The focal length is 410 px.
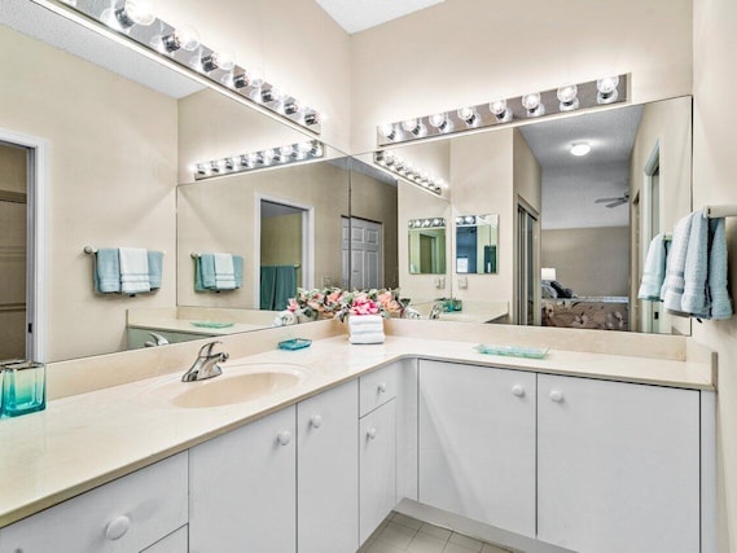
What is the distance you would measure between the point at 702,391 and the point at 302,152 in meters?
2.05

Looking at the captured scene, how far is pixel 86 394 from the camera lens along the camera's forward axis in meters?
1.27

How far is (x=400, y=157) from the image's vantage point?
7.85 ft

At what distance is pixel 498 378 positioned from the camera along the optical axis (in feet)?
5.42

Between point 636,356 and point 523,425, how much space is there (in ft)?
2.04

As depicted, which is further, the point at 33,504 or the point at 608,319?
the point at 608,319

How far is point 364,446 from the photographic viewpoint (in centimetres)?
158

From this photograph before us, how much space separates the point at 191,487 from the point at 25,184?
0.93 metres

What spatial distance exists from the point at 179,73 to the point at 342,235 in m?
1.20

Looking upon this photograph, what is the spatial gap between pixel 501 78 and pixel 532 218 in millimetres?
749

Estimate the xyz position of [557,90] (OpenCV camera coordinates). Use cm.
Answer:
(90, -89, 190)

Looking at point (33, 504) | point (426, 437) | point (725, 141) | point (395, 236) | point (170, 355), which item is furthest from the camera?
point (395, 236)

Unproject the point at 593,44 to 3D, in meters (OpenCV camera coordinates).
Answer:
(1.05, -1.08, 1.84)

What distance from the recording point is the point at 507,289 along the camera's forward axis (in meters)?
2.06

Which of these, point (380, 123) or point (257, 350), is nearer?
point (257, 350)

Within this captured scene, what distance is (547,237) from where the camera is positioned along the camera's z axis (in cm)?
199

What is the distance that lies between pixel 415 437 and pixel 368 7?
2.35m

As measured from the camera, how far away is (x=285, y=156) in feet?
7.06

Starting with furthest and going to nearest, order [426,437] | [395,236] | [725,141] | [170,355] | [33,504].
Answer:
[395,236]
[426,437]
[170,355]
[725,141]
[33,504]

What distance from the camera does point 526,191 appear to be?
2034 millimetres

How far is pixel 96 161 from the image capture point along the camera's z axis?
131cm

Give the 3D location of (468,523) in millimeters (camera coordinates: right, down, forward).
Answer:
(463, 1140, 1859)

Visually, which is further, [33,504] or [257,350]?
[257,350]
